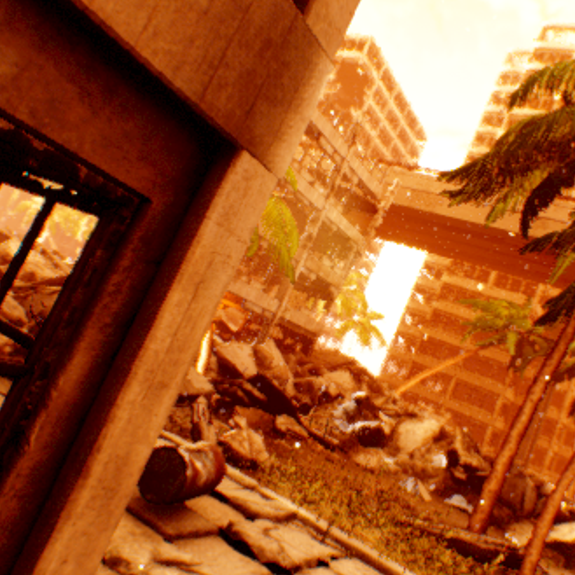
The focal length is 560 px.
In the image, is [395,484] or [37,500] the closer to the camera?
[37,500]

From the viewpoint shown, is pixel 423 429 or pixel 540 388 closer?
pixel 540 388

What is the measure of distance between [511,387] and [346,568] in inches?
2103

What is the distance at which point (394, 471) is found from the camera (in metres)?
16.9

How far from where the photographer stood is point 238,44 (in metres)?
2.27

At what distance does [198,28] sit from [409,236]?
51061mm

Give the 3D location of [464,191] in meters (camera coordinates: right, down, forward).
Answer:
(4.91, -2.66, 14.78)

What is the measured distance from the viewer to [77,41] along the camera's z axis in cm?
193

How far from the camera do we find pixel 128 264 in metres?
2.35

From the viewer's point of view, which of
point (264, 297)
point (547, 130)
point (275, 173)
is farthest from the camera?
point (264, 297)

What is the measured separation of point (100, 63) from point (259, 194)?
88 centimetres

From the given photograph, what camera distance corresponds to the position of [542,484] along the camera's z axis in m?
18.7

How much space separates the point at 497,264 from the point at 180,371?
4963cm

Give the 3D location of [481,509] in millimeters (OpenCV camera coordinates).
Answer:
(4694, 5292, 13078)

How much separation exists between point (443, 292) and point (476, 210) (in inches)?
794

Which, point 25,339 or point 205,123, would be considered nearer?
point 205,123

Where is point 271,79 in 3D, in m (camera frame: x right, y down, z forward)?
(-0.06, -0.92, 2.47)

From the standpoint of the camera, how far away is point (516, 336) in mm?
31720

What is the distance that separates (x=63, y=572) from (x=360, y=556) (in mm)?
5369

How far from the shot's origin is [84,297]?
91.1 inches

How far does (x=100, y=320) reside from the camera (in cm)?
233

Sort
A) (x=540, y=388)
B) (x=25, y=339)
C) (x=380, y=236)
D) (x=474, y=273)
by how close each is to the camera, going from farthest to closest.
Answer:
(x=474, y=273) → (x=380, y=236) → (x=540, y=388) → (x=25, y=339)

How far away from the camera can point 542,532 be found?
10.4 meters
